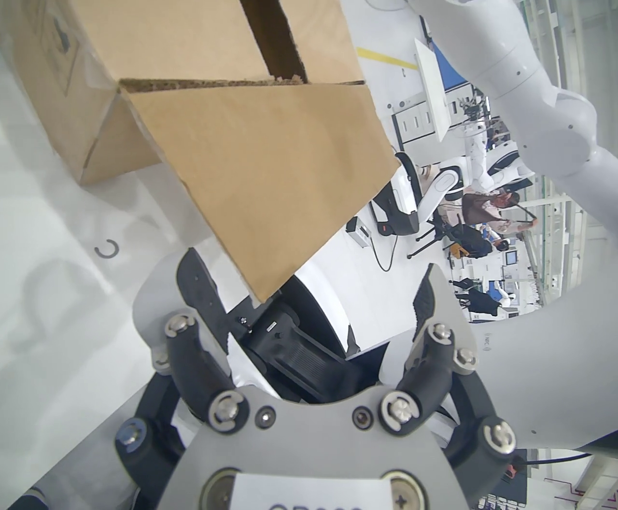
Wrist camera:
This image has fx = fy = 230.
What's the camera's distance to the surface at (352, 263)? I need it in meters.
1.76
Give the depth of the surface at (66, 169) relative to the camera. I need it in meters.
0.19
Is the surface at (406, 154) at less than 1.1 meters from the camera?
no
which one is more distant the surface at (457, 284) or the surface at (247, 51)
surface at (457, 284)
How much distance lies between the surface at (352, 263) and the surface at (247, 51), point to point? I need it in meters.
1.65
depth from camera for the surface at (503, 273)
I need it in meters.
4.87
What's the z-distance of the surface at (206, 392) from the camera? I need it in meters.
0.06
